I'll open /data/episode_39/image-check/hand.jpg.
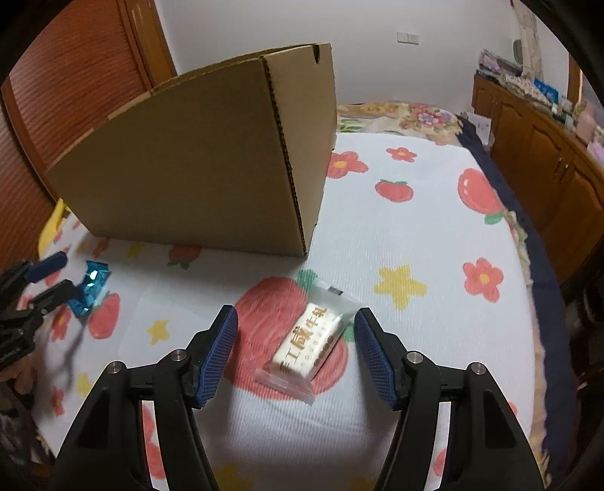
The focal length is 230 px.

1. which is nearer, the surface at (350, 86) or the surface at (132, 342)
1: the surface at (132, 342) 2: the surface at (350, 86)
1
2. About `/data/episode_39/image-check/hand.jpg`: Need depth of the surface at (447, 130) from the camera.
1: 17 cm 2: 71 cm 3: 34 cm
2
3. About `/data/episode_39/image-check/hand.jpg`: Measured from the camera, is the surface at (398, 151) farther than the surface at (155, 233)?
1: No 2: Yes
2
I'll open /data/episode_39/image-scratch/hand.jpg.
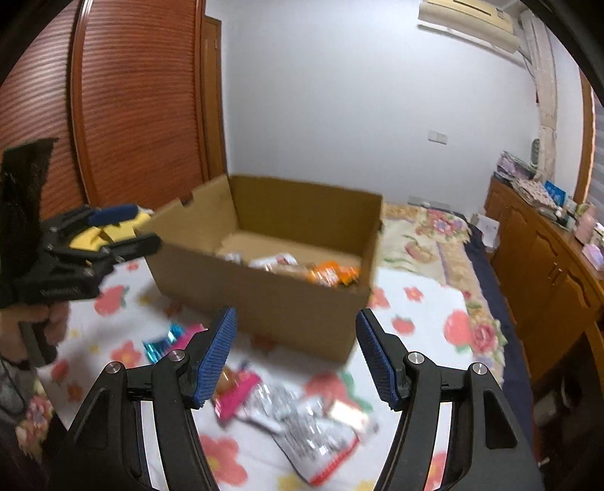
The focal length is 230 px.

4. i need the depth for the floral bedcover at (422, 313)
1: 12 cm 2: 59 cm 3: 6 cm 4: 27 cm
4
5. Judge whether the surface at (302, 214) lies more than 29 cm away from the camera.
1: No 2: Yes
2
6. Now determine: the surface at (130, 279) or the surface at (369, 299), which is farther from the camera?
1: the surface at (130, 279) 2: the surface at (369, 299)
1
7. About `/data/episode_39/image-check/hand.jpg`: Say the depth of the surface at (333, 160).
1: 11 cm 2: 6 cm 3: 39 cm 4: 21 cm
4
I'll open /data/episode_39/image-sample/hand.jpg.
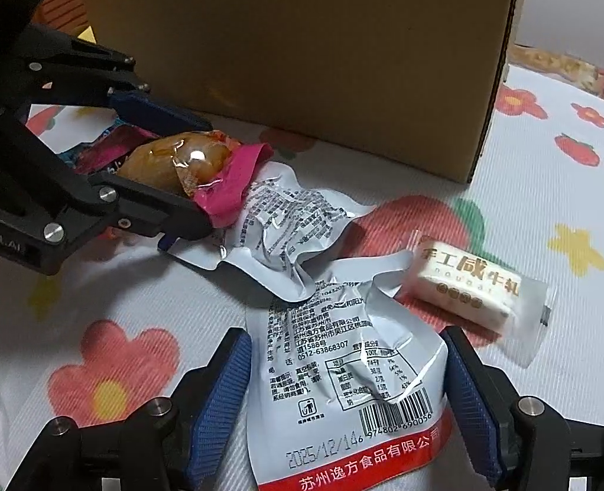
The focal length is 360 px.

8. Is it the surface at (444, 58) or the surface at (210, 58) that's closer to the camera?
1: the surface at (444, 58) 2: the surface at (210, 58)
1
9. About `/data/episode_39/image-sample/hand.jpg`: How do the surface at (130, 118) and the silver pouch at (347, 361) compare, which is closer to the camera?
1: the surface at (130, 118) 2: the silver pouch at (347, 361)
2
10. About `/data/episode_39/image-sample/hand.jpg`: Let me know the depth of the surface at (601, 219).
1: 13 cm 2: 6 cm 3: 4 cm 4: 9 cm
1
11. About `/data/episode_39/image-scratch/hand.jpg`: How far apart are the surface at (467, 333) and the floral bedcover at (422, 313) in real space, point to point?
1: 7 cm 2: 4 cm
1
